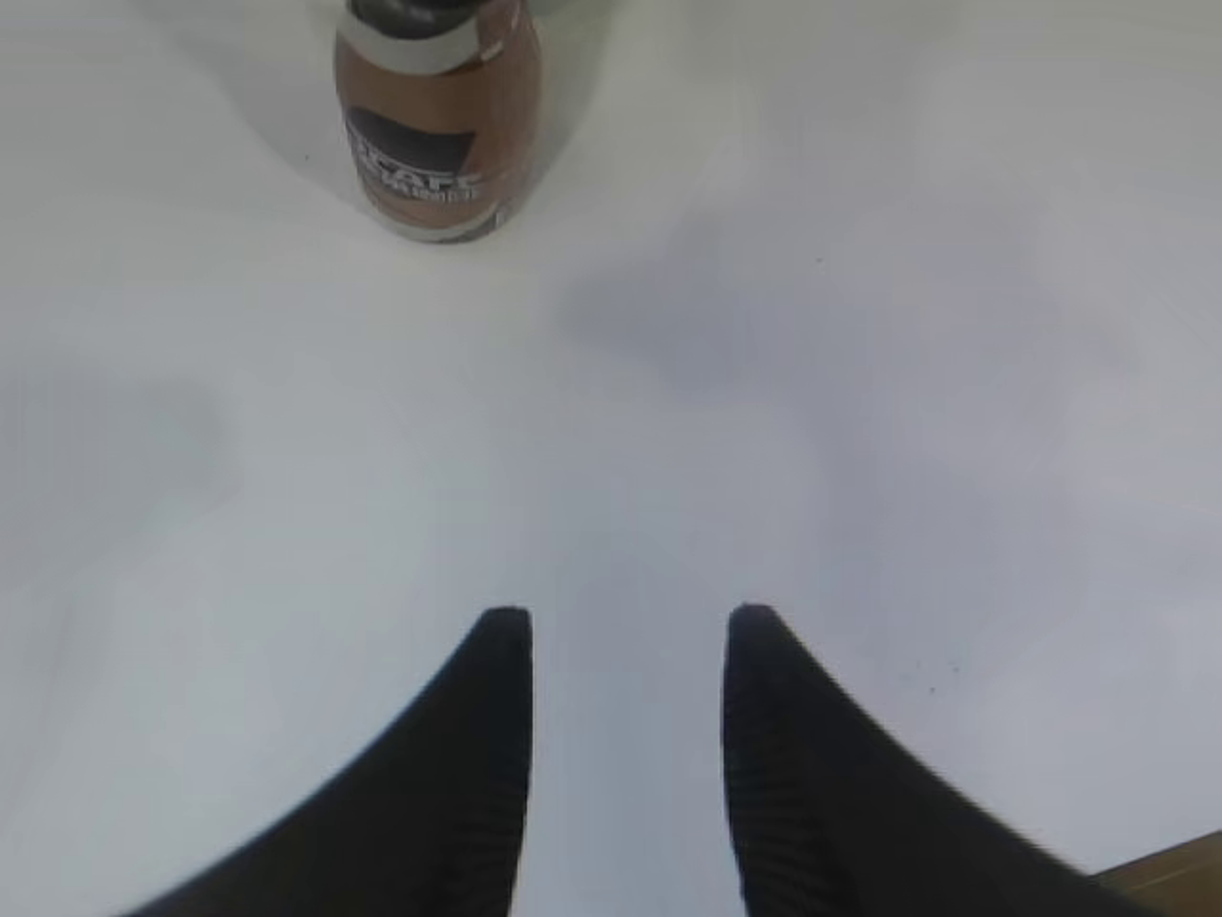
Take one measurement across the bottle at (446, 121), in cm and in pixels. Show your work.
Physical size: about 5.3 cm
Edge pixels: (344, 121), (535, 121)
Size in pixels = 535 - 344 = 191 px
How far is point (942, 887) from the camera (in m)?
0.06
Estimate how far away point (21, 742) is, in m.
0.29
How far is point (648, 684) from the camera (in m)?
0.32
